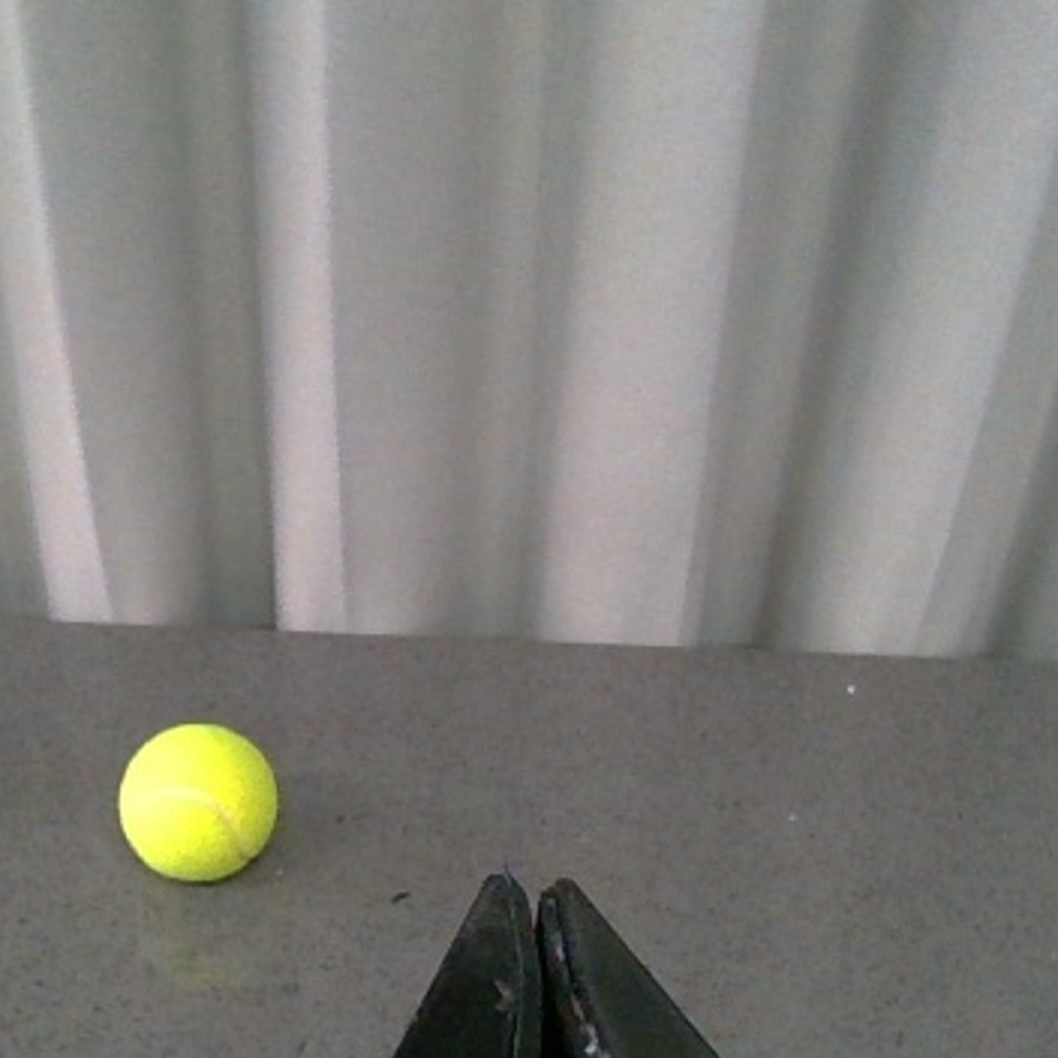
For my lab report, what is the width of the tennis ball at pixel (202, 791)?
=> Approximately 6.4 cm.
